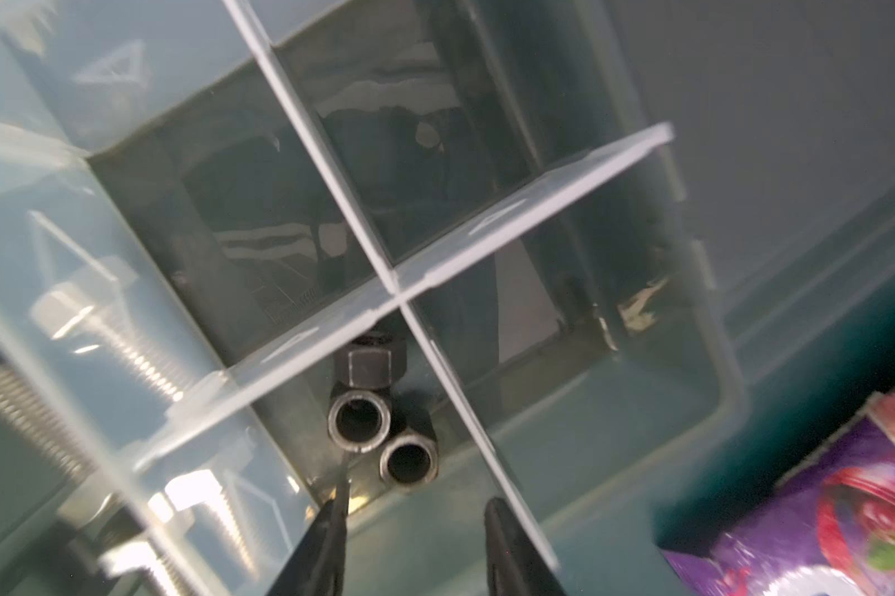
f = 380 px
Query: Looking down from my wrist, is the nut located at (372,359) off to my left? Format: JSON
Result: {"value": true}
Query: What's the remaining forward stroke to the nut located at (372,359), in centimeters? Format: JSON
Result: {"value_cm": 3.3}
